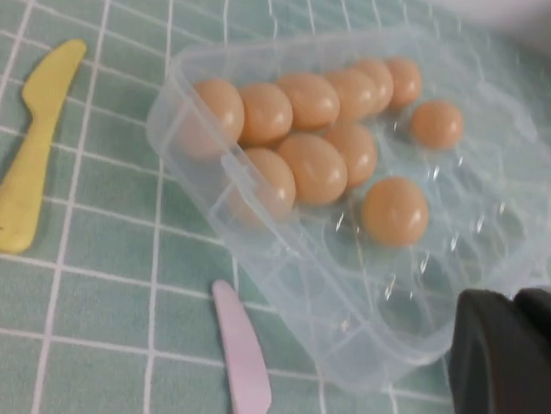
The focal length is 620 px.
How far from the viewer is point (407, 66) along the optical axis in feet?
1.63

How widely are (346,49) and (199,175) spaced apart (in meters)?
0.18

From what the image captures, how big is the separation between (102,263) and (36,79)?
0.12 m

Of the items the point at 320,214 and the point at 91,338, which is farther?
the point at 320,214

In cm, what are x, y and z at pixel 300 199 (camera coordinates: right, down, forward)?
(1.6, -0.5, 38.6)

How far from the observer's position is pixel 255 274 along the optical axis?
32.6 cm

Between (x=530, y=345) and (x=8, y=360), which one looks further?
(x=8, y=360)

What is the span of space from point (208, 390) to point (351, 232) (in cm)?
15.6

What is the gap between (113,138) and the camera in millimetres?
361

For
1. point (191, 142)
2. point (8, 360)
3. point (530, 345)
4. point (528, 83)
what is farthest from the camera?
point (528, 83)

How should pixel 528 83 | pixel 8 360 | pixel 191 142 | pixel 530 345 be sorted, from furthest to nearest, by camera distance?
pixel 528 83
pixel 191 142
pixel 8 360
pixel 530 345

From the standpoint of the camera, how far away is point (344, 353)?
0.30 meters

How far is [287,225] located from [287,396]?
8.7cm

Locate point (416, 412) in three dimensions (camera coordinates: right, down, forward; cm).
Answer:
(7.8, 11.3, 34.7)

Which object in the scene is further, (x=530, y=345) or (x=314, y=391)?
(x=314, y=391)

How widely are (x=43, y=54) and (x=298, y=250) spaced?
0.661 ft

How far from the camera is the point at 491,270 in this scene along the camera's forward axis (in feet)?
1.50

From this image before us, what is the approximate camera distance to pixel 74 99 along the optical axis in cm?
36.3

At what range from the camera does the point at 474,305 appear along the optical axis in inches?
4.22

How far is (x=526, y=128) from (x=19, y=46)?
0.43 metres

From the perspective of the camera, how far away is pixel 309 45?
42.4cm

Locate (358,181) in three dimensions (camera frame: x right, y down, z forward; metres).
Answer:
(0.053, -0.016, 0.392)

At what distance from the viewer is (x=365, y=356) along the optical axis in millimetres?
294
